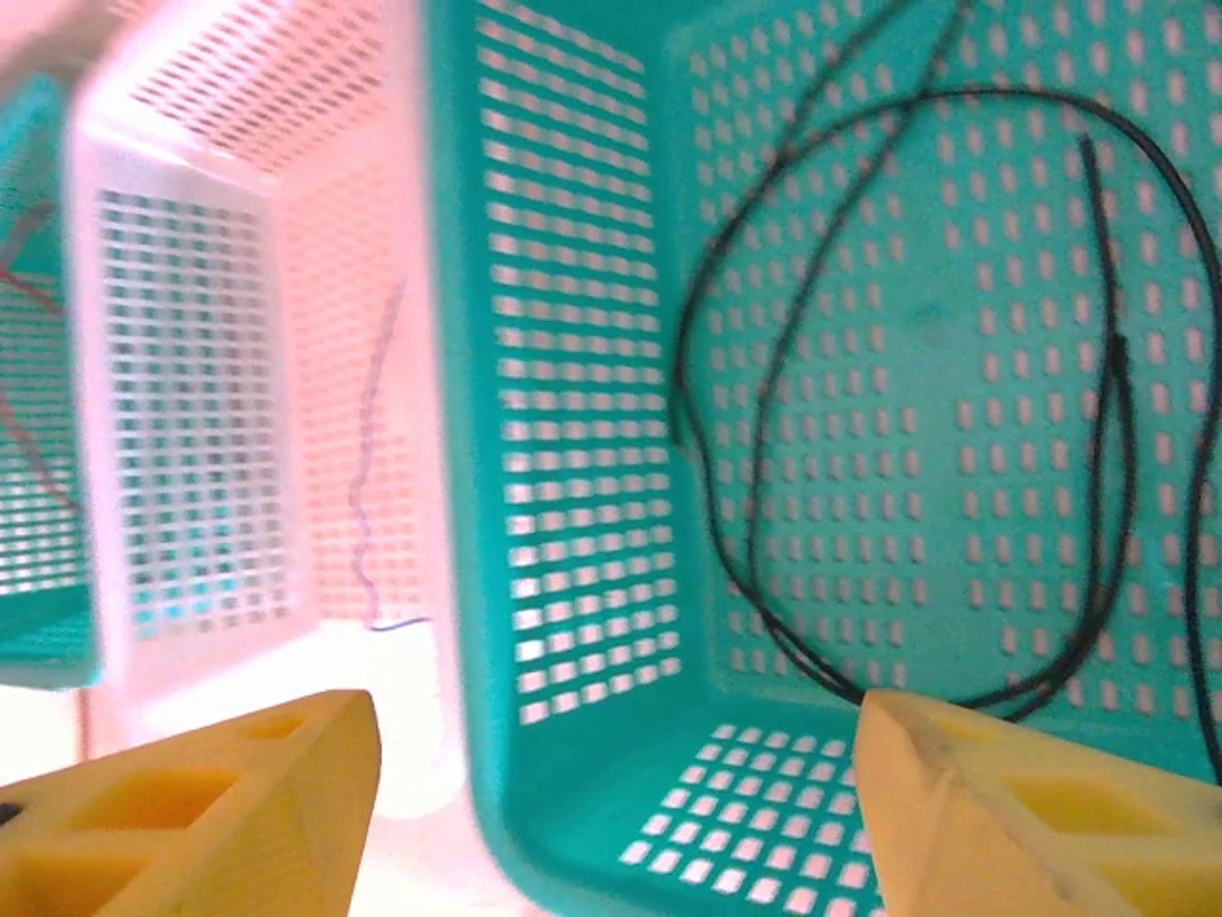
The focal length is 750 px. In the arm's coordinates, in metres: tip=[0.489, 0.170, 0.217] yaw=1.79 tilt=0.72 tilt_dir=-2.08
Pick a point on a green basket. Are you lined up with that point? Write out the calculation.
Green basket: pixel (573, 476)
Going straight down, the gripper lands at: (927, 552)
Error right in the picture ≈ -0.108 m
Error up in the picture ≈ 0.025 m
Picture right, in the arm's axes = (cos(yaw), sin(yaw)) = (cos(1.79), sin(1.79)) = (-0.217, 0.976)
Picture up, in the arm's axes = (-sin(yaw), cos(yaw)) = (-0.976, -0.217)
Move = error right × picture right + error up × picture up = -0.108 × (-0.217, 0.976) + 0.025 × (-0.976, -0.217) = (-0.001, -0.111) m
Target = tip + move = (0.489, 0.170) + (-0.001, -0.111) = (0.488, 0.059) m
Length of the move = √((-0.001)² + (-0.111)²) = 0.111 m
Lined up (within 0.02 m)? 0.111 ≥ 0.02, so no
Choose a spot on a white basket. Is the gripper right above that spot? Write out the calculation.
White basket: pixel (193, 383)
Going straight down, the gripper lands at: (927, 552)
Error right in the picture ≈ -0.383 m
Error up in the picture ≈ 0.072 m
Picture right, in the arm's axes = (cos(yaw), sin(yaw)) = (cos(1.79), sin(1.79)) = (-0.217, 0.976)
Picture up, in the arm's axes = (-sin(yaw), cos(yaw)) = (-0.976, -0.217)
Move = error right × picture right + error up × picture up = -0.383 × (-0.217, 0.976) + 0.072 × (-0.976, -0.217) = (0.013, -0.389) m
Target = tip + move = (0.489, 0.170) + (0.013, -0.389) = (0.502, -0.219) m
Length of the move = √(0.013² + (-0.389)²) = 0.389 m
Lined up (within 0.02 m)? 0.389 ≥ 0.02, so no
